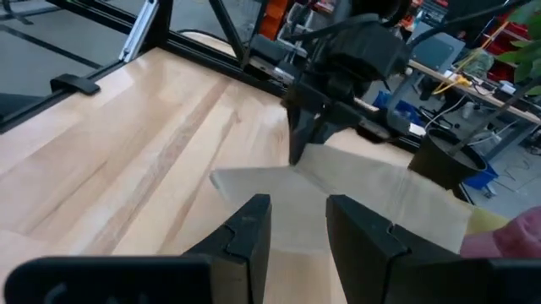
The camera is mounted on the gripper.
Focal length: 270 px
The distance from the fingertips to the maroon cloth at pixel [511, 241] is 0.356 m.
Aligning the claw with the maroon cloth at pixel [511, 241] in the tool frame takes 0.272 m to the right and 0.154 m down.
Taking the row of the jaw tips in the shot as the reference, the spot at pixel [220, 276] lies below it.
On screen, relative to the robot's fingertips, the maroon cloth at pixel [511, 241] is lower.
